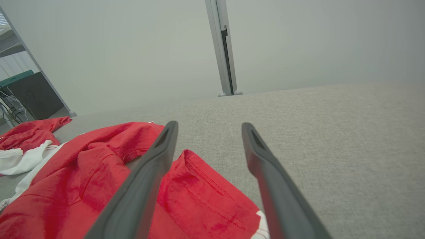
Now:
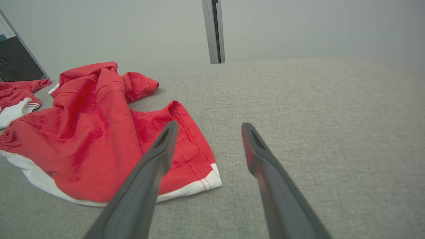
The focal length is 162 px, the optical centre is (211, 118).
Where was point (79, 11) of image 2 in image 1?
[99, 51]
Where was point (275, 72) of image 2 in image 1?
[292, 106]
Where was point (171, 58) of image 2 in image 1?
[184, 89]
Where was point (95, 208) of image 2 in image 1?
out of view
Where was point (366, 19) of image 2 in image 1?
[380, 39]
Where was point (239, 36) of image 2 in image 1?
[249, 65]
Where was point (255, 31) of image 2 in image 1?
[265, 59]
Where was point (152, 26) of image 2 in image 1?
[166, 60]
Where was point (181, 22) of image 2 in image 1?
[192, 55]
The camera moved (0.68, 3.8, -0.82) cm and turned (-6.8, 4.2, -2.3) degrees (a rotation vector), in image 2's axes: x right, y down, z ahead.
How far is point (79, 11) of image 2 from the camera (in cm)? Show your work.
Match in image 1: (99, 51)
Lens distortion: too large to triangulate
Depth by eye: about 63.5 cm
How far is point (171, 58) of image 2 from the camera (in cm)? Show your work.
Match in image 1: (184, 89)
Lens distortion: small
Corrected for the turn = (184, 89) rotated by (6.8, -4.2, 2.3) degrees = (172, 67)
Disparity in y = 67 - 58 = 9 px, too small to triangulate
Depth by eye: about 70.2 cm
